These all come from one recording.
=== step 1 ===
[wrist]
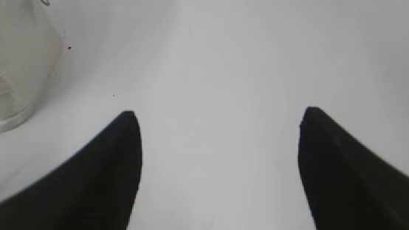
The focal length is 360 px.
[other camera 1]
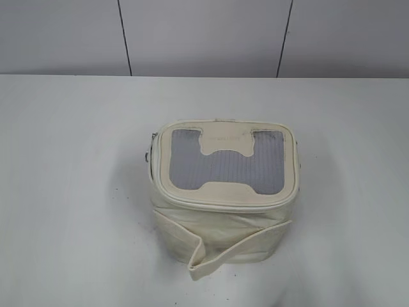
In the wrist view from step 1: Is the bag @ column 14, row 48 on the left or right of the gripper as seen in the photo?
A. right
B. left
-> B.
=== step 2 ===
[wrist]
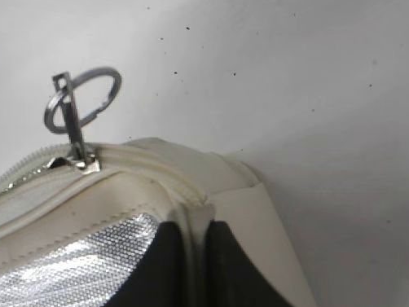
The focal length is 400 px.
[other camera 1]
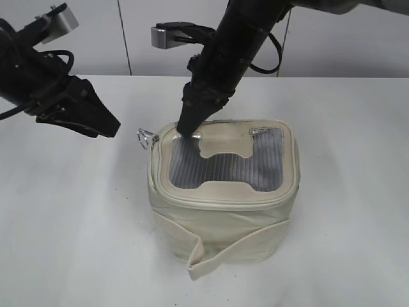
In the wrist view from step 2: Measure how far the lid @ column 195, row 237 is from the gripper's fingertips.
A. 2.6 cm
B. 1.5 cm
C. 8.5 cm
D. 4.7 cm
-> B.
